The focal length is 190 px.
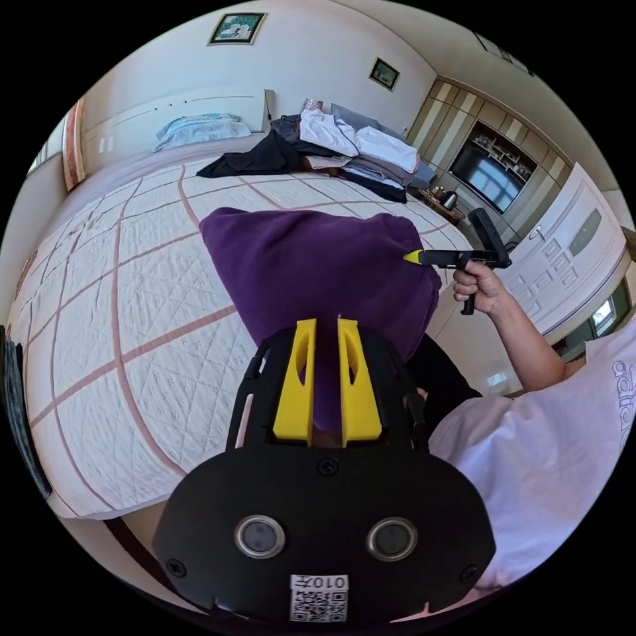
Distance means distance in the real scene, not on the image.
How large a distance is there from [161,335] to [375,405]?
0.262m

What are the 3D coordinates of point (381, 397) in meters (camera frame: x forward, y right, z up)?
(0.073, 0.026, -0.031)

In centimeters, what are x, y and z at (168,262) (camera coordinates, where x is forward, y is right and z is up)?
(24.8, -26.0, 10.6)

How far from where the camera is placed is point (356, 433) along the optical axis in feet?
0.202

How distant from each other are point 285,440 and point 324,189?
686mm

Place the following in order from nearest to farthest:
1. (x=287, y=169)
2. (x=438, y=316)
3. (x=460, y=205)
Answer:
(x=287, y=169) < (x=438, y=316) < (x=460, y=205)

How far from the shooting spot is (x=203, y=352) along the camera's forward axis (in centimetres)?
20.2

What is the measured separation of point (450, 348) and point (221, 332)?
1.600m

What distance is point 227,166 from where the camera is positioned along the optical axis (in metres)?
0.498

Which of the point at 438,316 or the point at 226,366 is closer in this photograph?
the point at 226,366

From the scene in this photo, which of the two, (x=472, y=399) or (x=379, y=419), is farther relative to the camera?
(x=472, y=399)

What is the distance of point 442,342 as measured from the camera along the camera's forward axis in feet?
4.164

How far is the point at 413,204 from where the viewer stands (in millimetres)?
729

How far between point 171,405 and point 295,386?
0.193 meters

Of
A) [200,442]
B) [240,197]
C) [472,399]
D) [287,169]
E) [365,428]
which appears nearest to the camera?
[365,428]

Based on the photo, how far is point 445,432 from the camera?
0.259 metres

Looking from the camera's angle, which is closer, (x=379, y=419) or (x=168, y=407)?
(x=379, y=419)

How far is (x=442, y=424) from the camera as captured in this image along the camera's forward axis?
0.283 meters

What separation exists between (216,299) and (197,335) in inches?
2.34

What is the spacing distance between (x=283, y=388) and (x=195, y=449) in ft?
0.610

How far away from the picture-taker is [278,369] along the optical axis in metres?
0.086

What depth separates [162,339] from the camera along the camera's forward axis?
0.192 m

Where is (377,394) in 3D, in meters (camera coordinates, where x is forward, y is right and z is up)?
(0.075, 0.025, -0.030)
